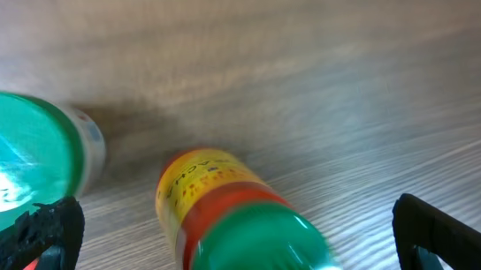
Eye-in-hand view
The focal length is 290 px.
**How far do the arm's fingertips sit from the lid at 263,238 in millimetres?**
approx. 12mm

